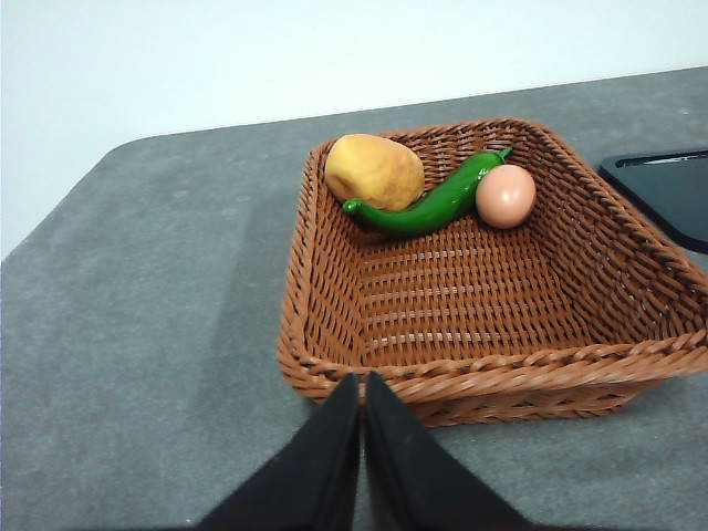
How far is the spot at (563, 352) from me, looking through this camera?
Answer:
19.9 cm
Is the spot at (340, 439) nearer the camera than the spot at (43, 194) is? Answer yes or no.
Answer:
Yes
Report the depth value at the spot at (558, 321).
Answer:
29.3 cm
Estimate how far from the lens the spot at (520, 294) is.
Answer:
31.6 cm
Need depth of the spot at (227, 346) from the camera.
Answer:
31.7 cm
